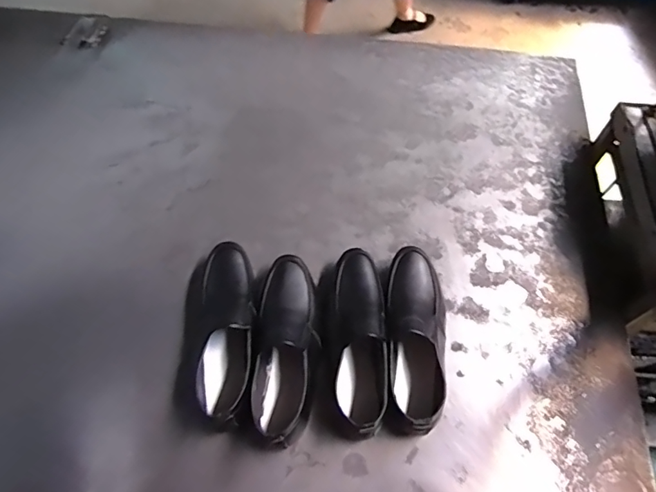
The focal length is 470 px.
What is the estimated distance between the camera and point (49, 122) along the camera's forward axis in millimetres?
996

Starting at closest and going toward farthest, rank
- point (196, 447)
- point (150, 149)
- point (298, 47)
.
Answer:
point (196, 447) < point (150, 149) < point (298, 47)

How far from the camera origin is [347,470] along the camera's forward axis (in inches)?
25.97

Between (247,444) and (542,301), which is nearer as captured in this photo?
(247,444)

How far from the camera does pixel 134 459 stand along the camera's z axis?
26.60 inches

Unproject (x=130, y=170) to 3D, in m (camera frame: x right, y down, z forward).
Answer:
(-0.386, -0.147, 0.924)

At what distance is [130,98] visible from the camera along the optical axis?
1006 mm

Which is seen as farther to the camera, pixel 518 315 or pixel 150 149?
pixel 150 149

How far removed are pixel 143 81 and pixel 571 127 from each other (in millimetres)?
936

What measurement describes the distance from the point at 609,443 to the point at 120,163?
977 mm

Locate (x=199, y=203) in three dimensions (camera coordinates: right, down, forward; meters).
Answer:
(-0.238, -0.079, 0.877)

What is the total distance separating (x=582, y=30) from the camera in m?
2.223

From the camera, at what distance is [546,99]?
3.310ft

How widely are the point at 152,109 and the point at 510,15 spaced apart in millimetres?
2048

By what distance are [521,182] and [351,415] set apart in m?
0.553

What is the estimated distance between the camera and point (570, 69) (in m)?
1.071

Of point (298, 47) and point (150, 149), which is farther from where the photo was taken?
point (298, 47)

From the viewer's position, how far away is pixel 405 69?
106.5cm

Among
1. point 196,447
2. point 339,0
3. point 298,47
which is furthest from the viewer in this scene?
point 339,0

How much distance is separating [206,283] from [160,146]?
1.179 feet

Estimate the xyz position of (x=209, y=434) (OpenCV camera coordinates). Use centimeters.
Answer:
(-17.1, 27.2, 67.9)

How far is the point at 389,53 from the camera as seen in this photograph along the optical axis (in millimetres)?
1108

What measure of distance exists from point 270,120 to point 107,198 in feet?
1.172
